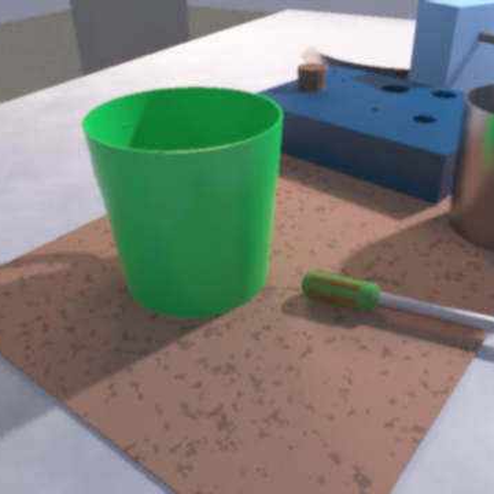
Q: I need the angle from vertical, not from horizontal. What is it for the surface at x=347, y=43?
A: Approximately 76°.
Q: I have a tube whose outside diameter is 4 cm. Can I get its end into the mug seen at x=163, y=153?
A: Yes.
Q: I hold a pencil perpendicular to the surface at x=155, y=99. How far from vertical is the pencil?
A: Approximately 86°.
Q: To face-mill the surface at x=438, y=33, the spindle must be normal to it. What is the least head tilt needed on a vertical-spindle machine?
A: Approximately 90°.
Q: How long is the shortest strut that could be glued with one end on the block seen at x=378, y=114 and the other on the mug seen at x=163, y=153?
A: Approximately 12 cm.
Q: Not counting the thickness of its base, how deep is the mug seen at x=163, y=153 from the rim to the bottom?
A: Approximately 9 cm.
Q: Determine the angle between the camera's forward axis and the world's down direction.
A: Approximately 58°.
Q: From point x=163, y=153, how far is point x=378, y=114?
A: Approximately 26 cm.
